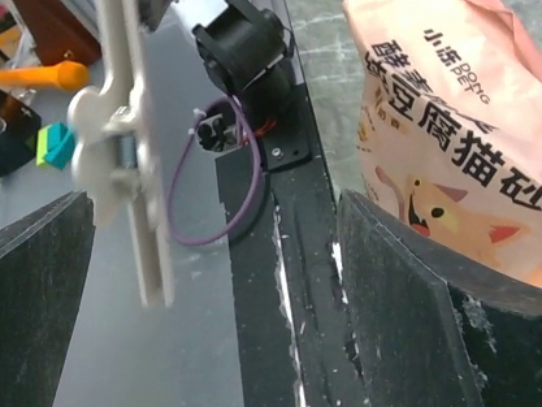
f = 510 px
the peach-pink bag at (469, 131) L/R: Right
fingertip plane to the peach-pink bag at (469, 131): 11 centimetres
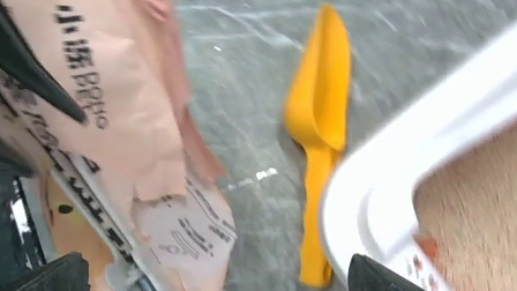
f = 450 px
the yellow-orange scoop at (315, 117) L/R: Right
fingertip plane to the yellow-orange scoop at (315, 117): 20 centimetres
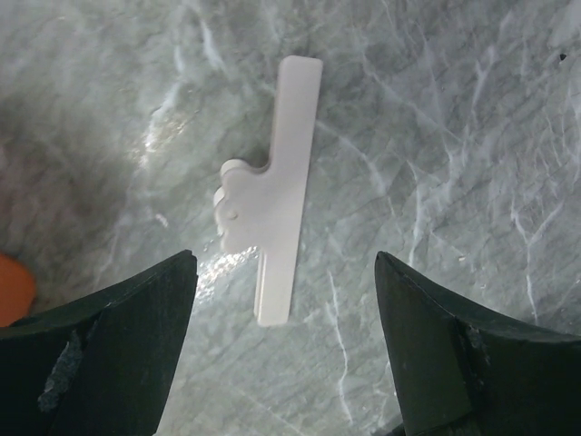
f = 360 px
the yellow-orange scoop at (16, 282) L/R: Left
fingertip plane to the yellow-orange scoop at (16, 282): 1 centimetre
